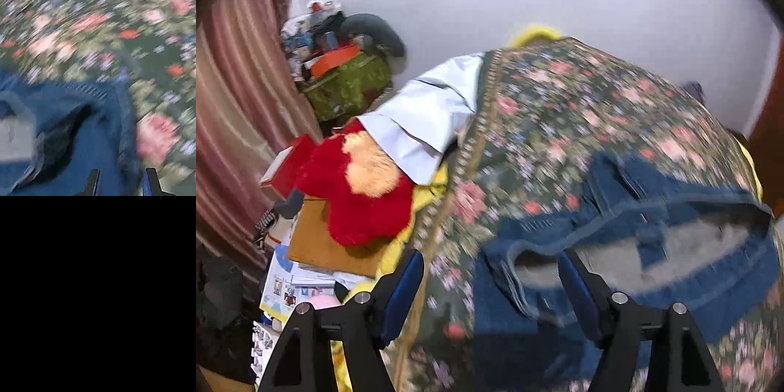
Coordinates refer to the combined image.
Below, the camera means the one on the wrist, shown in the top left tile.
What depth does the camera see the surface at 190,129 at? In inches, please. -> Estimated at 9.2 inches.
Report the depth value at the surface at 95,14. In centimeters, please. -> Roughly 37.7 centimeters from the viewpoint.
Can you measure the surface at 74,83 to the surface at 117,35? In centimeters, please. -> ~10.0 centimeters
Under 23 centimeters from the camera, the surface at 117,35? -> No
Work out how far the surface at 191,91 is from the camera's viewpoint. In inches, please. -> 11.0 inches from the camera.
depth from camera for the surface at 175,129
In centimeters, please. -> About 23.8 centimeters.
